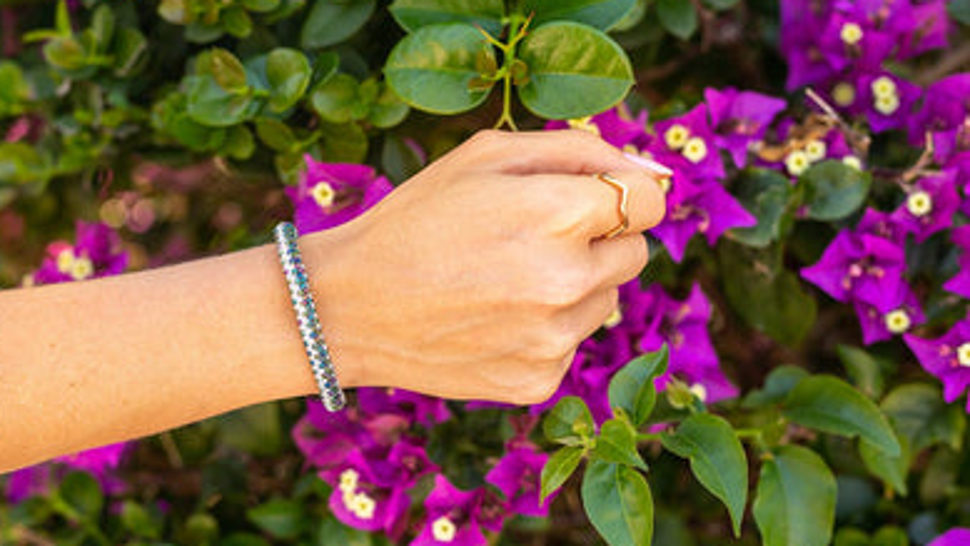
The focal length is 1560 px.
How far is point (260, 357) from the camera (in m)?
0.481
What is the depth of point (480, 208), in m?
0.454
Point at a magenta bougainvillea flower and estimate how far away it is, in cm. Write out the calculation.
Position in the image: (335, 193)
Edge pixels: (295, 205), (390, 180)
Span in the image = √((390 - 295)² + (205 - 180)²) = 98 px
Actual span ≈ 3.4 cm
Depth = focal length · actual span / span in the image = 1560 · 3.4 / 98 = 54.1 cm
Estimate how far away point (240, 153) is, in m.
0.575
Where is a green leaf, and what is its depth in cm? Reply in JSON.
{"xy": [794, 512], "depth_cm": 51.7}
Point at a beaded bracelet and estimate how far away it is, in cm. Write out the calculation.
Position in the image: (307, 317)
Edge pixels: (283, 223), (335, 410)
Span in the image = √((335 - 283)² + (410 - 223)²) = 194 px
Actual span ≈ 6.0 cm
Depth = focal length · actual span / span in the image = 1560 · 6.0 / 194 = 48.2 cm
